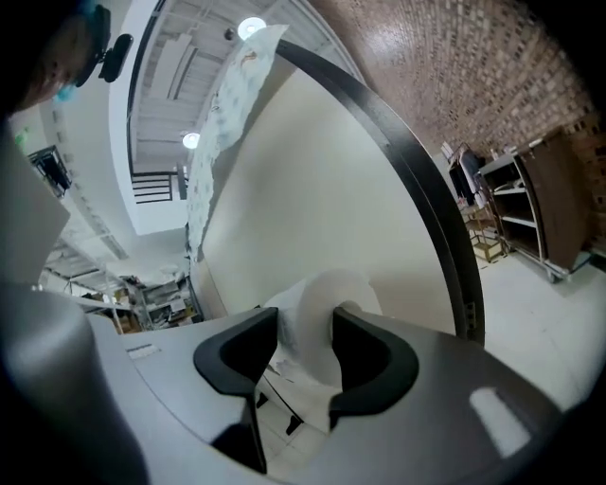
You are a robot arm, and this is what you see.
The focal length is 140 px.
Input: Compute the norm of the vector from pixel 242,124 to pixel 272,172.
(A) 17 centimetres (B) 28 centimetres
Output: A
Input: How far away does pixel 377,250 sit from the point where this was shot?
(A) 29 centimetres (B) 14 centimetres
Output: B
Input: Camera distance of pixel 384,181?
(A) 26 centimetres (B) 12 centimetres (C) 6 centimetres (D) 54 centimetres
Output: B
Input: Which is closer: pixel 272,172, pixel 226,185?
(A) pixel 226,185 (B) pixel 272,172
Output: B
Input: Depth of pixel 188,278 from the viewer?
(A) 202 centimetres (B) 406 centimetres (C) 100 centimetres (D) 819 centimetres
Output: A
